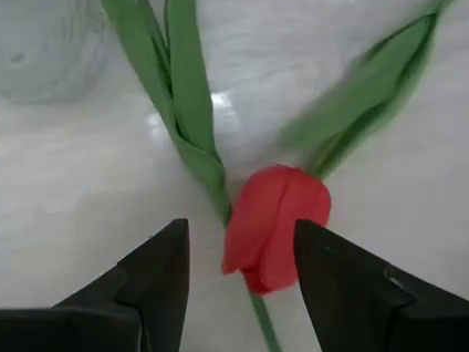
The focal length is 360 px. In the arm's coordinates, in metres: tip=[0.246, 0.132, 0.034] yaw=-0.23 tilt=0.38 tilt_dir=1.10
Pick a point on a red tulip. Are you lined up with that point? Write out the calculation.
Red tulip: at (275, 227)
Spot straight below the gripper: (237, 232)
Offset right in the image ≈ 0.012 m
Offset up in the image ≈ 0.001 m
Image right, in the arm's axes = (cos(yaw), sin(yaw)) = (cos(-0.23), sin(-0.23)) = (0.974, -0.228)
Image up, in the arm's axes = (-sin(yaw), cos(yaw)) = (0.228, 0.974)
Move = offset right × image right + offset up × image up = 0.012 × (0.974, -0.228) + 0.001 × (0.228, 0.974) = (0.012, -0.002) m
New position = tip + move = (0.246, 0.132) + (0.012, -0.002) = (0.258, 0.130) m
Distance to move = √(0.012² + (-0.002)²) = 0.012 m
Lined up (within 0.02 m)? 0.012 < 0.02, so yes
